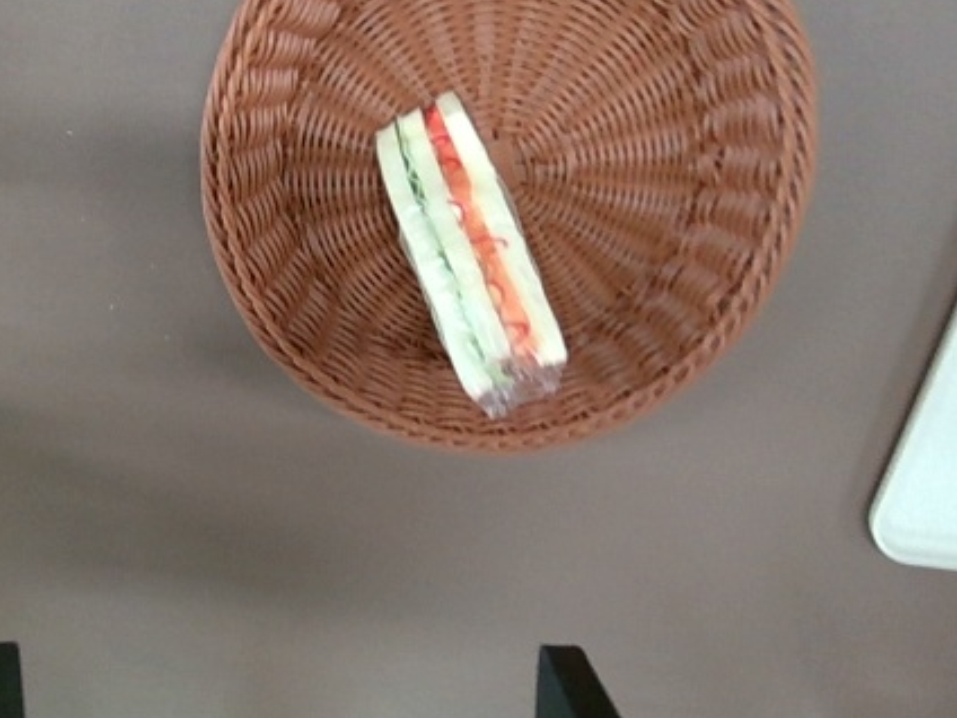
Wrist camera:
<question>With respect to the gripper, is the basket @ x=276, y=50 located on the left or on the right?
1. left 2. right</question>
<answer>1</answer>
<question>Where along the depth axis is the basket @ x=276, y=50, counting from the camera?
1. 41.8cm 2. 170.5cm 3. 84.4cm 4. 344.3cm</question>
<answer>1</answer>
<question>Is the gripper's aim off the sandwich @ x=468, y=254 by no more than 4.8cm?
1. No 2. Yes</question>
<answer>1</answer>
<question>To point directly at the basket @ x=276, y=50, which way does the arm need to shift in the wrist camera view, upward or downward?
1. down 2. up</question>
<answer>2</answer>
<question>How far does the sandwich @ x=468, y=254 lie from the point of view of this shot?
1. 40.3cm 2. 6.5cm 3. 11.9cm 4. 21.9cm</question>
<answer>1</answer>
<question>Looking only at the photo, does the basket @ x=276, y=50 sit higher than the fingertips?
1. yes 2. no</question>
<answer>1</answer>
